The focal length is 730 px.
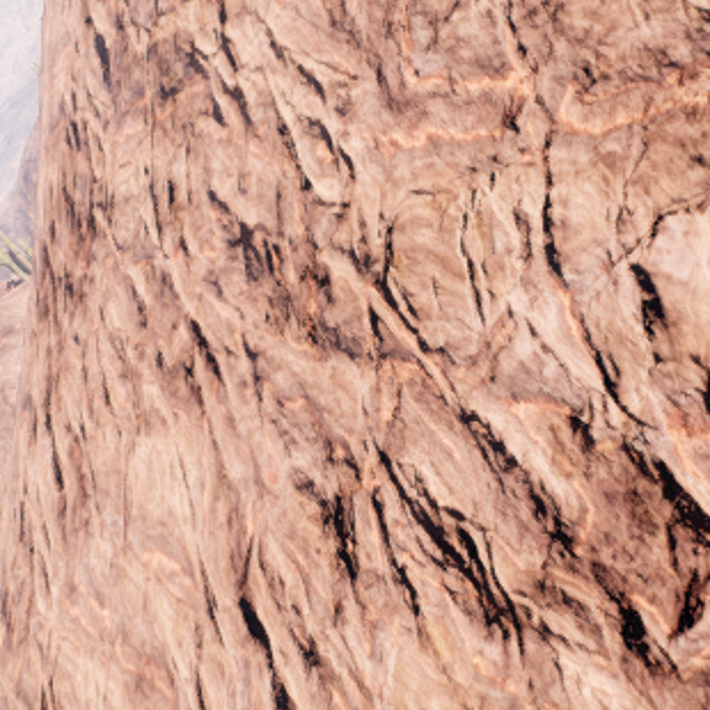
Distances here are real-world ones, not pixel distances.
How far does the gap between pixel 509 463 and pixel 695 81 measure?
1.47 meters

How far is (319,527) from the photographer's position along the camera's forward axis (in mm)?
3659

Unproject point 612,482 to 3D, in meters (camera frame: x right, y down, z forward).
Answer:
(0.88, 0.44, 2.65)

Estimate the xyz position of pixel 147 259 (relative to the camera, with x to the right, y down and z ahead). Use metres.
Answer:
(-1.53, -0.70, 5.23)

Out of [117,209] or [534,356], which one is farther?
[117,209]

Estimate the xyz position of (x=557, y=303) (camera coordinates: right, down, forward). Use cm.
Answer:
(75, -19, 287)

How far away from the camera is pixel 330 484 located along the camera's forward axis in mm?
3591

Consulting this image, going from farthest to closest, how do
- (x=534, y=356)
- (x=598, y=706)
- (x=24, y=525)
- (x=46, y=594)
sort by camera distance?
(x=24, y=525), (x=46, y=594), (x=534, y=356), (x=598, y=706)

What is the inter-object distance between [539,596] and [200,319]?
2712 millimetres

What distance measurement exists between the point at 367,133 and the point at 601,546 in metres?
2.13

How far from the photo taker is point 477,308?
3106 mm

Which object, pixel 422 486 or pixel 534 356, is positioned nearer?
pixel 534 356

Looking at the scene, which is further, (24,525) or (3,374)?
(3,374)

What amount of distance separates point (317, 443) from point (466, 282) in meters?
1.13

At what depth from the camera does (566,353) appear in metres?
2.83

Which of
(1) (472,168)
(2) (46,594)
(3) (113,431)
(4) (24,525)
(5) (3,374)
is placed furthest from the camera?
(5) (3,374)

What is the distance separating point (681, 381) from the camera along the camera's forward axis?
8.37 ft

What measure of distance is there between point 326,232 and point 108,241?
9.30ft

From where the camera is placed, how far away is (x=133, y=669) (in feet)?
15.5

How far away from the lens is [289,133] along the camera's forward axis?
4.05 m

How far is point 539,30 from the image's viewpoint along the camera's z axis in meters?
2.97

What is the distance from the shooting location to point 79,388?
5917 mm

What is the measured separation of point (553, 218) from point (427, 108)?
0.83m
